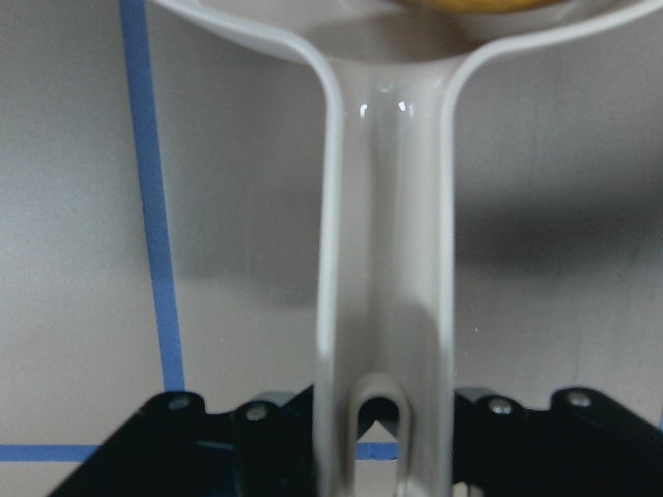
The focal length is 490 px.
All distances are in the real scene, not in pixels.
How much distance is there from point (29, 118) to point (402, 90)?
14.9cm

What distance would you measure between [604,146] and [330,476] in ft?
0.56

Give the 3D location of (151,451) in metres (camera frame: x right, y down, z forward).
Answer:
(-0.037, 0.041, 0.096)

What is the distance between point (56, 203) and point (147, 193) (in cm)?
3.9

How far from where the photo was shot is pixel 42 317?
21.5 cm

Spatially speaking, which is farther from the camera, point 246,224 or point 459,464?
point 246,224

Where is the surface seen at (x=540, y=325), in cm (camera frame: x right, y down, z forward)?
(9.0, 3.5, 21.8)

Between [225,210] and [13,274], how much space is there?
9.8 centimetres

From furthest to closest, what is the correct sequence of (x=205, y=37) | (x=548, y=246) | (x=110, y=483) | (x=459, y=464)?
1. (x=548, y=246)
2. (x=205, y=37)
3. (x=459, y=464)
4. (x=110, y=483)

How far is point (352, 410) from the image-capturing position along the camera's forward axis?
130 millimetres

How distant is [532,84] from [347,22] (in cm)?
7.7

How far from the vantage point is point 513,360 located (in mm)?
223

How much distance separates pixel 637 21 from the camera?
18.7cm

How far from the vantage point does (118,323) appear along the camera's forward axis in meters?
0.22

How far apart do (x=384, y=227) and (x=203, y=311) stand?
9.8 centimetres

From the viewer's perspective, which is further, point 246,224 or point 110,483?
point 246,224

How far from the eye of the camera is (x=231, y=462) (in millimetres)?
102

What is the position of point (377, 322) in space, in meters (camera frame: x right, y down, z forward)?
(0.012, 0.024, 0.157)

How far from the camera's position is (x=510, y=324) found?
0.716 feet

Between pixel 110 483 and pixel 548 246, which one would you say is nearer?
pixel 110 483

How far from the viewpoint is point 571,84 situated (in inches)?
7.59

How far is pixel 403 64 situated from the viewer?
0.611ft

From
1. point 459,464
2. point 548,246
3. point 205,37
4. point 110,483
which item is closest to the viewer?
point 110,483
